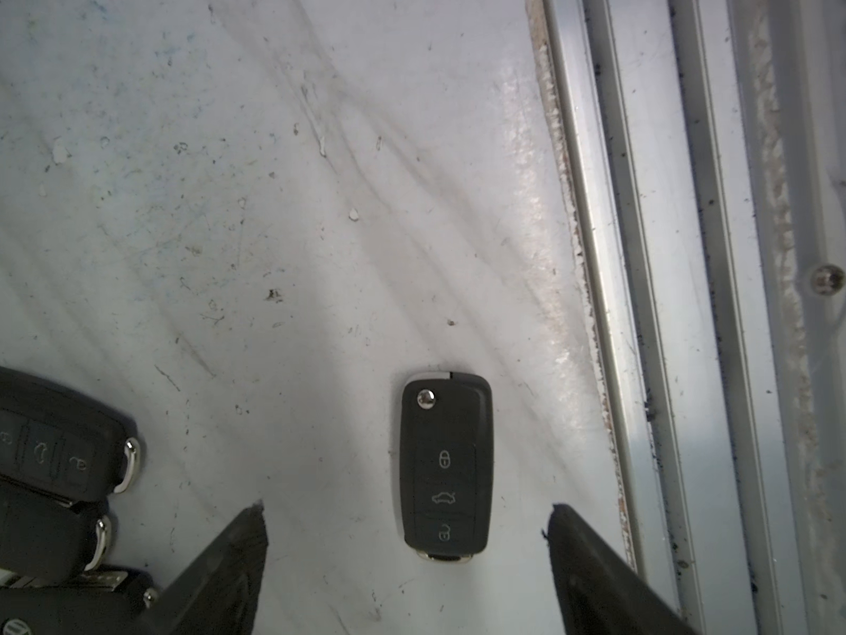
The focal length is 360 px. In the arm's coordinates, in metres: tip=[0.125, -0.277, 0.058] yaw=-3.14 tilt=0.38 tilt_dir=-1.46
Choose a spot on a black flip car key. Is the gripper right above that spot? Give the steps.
Black flip car key: at (444, 400)
Where the gripper would land: (401, 460)
Error right in the picture ≈ 0.015 m
Error up in the picture ≈ 0.021 m
Picture right, in the arm's axes = (cos(yaw), sin(yaw)) = (cos(-3.14), sin(-3.14)) = (-1.000, -0.002)
Picture up, in the arm's axes = (-sin(yaw), cos(yaw)) = (0.002, -1.000)
Move = error right × picture right + error up × picture up = 0.015 × (-1.000, -0.002) + 0.021 × (0.002, -1.000) = (-0.015, -0.021) m
New position = tip + move = (0.125, -0.277) + (-0.015, -0.021) = (0.110, -0.298) m
Length of the move = √((-0.015)² + (-0.021)²) = 0.026 m
Lined up (within 0.02 m)? 0.026 ≥ 0.02, so no
